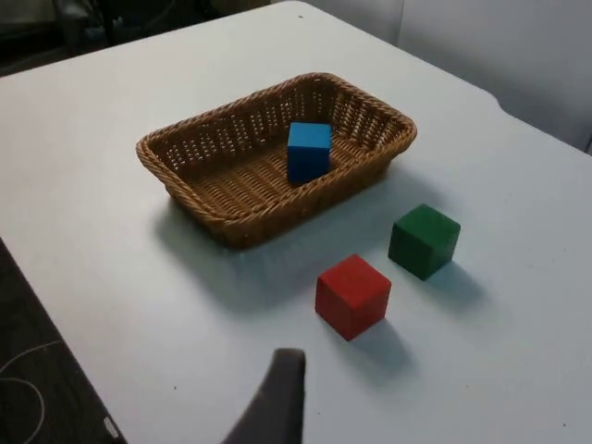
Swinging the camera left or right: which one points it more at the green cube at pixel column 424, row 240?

right

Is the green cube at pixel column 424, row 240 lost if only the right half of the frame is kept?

no

